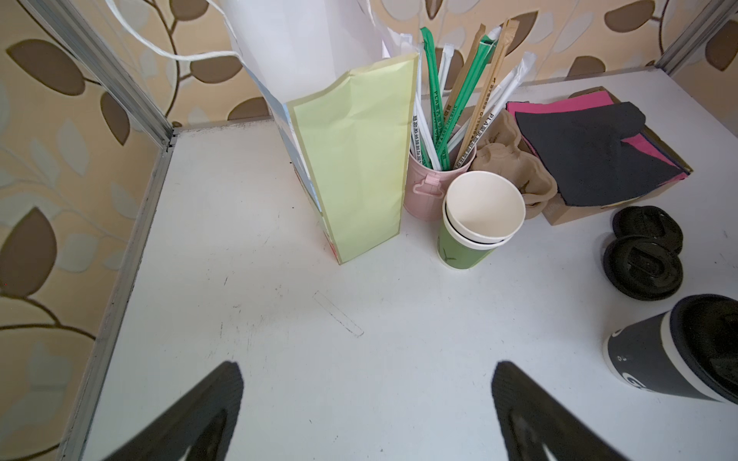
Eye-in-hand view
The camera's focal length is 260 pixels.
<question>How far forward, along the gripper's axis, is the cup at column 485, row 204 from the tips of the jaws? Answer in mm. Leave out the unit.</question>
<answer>235</answer>
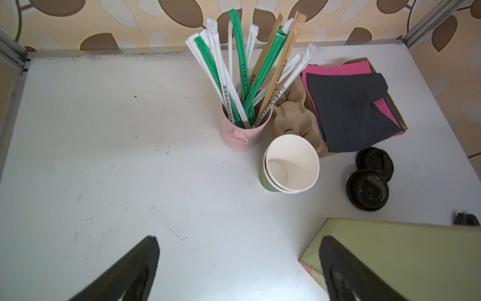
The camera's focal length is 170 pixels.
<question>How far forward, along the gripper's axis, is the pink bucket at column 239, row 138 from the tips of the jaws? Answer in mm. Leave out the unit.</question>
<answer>239</answer>
